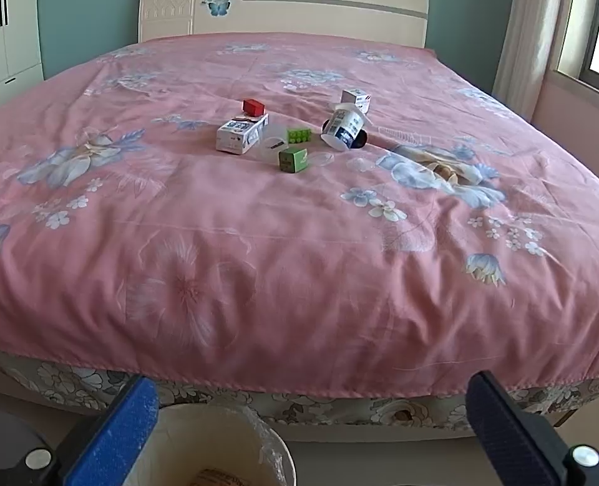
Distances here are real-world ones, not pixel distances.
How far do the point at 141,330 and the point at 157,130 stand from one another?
427 millimetres

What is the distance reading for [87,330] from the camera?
38.5cm

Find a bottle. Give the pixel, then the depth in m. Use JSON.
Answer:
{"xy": [342, 127], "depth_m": 0.585}

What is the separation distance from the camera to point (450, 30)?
80.68 inches

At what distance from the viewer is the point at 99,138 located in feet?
2.14

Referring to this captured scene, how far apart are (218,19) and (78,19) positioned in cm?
107.2

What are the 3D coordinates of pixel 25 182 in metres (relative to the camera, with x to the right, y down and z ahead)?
(-0.455, -0.111, 0.515)

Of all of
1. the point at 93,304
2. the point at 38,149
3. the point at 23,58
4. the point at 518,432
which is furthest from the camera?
the point at 23,58

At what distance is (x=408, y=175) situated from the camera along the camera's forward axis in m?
0.55

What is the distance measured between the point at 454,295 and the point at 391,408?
0.20 m

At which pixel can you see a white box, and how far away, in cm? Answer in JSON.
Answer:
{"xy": [241, 136], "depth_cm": 58.8}

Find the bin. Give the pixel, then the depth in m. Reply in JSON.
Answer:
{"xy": [282, 479], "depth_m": 0.414}

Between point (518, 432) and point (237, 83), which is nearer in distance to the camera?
point (518, 432)

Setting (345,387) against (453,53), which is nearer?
(345,387)

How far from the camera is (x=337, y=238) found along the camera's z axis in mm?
417

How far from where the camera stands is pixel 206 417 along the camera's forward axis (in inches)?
20.34

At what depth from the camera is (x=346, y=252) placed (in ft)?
1.33

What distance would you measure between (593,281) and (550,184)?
0.28m

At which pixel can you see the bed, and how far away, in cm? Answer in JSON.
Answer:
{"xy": [254, 252], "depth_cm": 39.9}

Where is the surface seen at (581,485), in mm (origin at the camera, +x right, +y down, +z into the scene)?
(58, 49, 51)

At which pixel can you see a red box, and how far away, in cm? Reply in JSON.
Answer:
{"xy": [254, 107], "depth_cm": 65.5}

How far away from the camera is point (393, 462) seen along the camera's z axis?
2.385 ft
